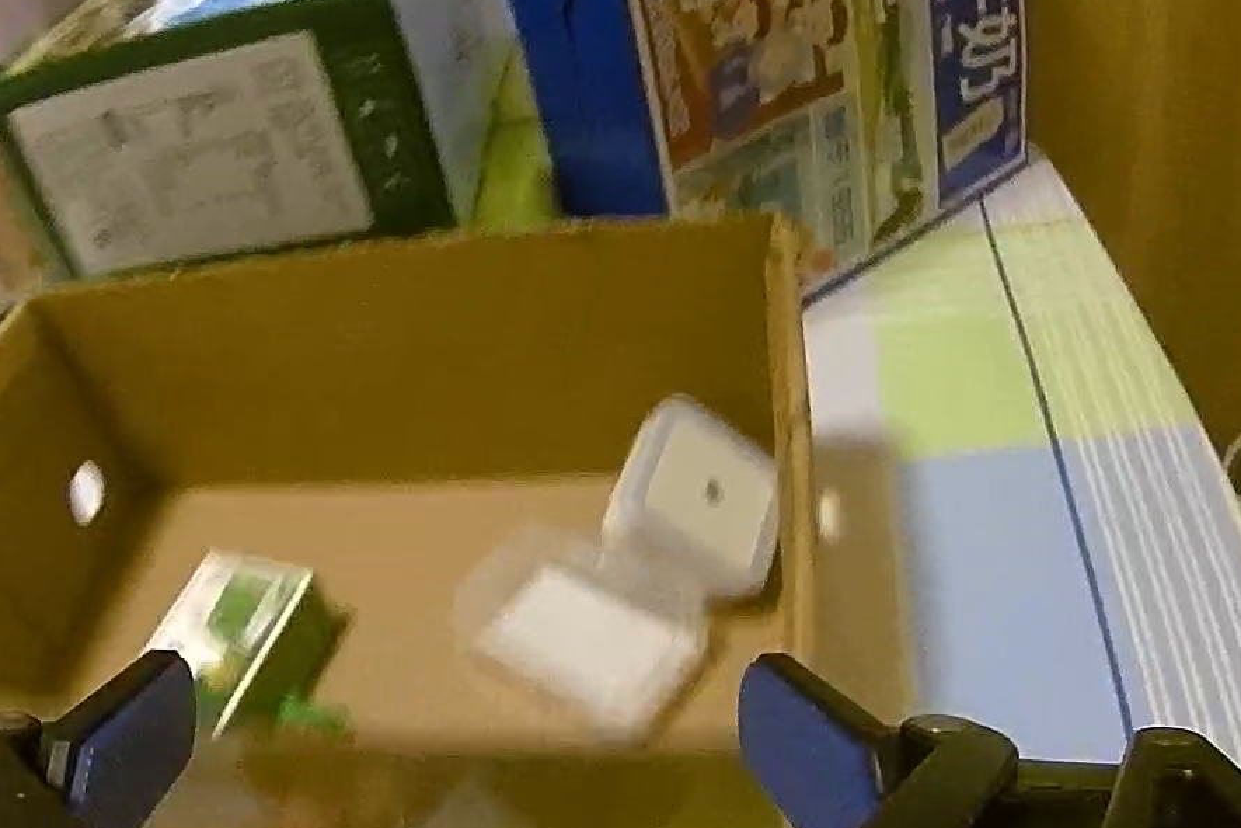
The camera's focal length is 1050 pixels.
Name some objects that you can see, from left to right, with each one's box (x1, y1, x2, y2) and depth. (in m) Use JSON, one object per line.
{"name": "green and white box", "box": [144, 552, 339, 733], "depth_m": 0.404}
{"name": "clear plastic container", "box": [454, 528, 710, 744], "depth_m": 0.396}

